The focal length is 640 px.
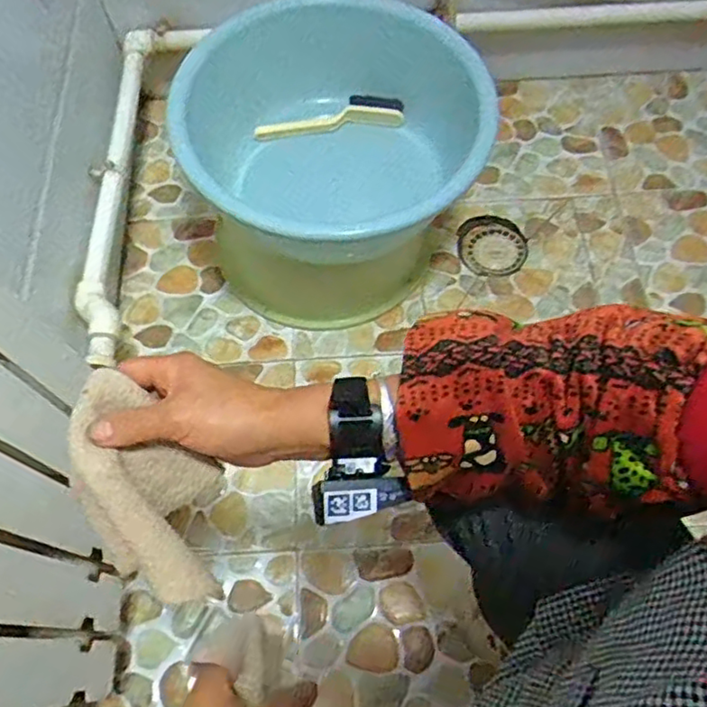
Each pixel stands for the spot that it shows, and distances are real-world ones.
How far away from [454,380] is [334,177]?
0.688m

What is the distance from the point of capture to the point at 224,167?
976 mm

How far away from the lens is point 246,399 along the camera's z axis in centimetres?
42.0

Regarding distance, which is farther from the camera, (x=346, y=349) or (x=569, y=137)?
(x=569, y=137)

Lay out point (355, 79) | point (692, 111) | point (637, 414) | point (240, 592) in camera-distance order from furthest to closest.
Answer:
1. point (692, 111)
2. point (355, 79)
3. point (240, 592)
4. point (637, 414)

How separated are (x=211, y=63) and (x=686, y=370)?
0.823m

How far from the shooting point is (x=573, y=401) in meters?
0.399

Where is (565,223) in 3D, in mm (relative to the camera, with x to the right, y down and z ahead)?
(379, -232, 1137)

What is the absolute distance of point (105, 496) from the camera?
40.8cm

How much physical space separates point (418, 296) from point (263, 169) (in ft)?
1.047

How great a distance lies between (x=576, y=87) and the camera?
1262 millimetres

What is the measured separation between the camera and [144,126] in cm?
118.8

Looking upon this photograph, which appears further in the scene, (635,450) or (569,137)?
(569,137)

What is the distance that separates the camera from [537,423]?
1.331 feet

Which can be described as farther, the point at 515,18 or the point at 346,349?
the point at 515,18

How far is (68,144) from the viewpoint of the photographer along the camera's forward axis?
89.7cm

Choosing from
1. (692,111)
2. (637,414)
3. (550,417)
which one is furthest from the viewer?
(692,111)

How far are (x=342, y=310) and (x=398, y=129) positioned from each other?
294 millimetres

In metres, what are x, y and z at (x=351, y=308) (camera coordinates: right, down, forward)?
(-0.004, -0.072, 1.028)

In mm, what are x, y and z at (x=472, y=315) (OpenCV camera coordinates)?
(83, -27, 447)

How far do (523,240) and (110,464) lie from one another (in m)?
0.890

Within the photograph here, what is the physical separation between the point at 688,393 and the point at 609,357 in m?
0.052

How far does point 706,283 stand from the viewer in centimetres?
108.6
